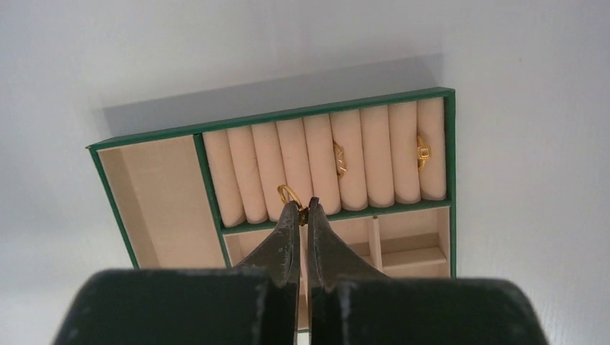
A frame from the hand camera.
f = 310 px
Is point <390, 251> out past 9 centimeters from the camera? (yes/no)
Yes

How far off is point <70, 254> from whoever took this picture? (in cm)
Approx. 23.5 centimeters

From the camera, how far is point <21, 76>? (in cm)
Approx. 19.7 centimeters

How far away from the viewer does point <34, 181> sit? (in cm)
Approx. 21.8 centimeters

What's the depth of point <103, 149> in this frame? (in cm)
Approx. 18.6 centimeters

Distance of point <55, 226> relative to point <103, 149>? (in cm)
Approx. 9.3 centimeters

